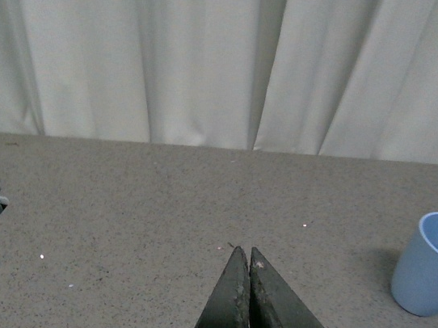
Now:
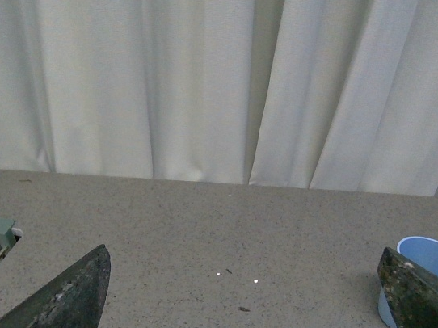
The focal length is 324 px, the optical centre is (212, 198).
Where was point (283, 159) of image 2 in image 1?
[291, 123]
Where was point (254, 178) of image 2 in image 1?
[260, 143]
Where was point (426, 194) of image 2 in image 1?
out of view
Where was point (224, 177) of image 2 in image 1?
[226, 142]
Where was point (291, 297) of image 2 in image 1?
[297, 274]
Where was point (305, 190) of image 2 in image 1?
[313, 157]
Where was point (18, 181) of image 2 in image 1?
[5, 144]
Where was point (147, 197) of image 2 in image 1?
[143, 163]
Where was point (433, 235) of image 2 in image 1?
out of view
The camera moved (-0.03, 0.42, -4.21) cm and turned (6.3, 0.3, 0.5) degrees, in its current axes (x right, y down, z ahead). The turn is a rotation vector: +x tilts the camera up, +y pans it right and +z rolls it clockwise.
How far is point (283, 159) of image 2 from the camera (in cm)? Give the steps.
In image 1: (291, 123)
Lens distortion: small
Corrected for the turn = (291, 123) rotated by (-6.3, -0.3, -0.5) degrees = (287, 159)
Shift in x = 287 - 283 = 4 px, too small to triangulate
Estimated depth ≈ 62.8 cm
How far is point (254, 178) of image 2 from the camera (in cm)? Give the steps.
In image 1: (260, 143)
Lens distortion: small
Corrected for the turn = (260, 143) rotated by (-6.3, -0.3, -0.5) degrees = (257, 179)
Shift in x = 257 - 254 = 3 px, too small to triangulate
Estimated depth ≈ 65.7 cm
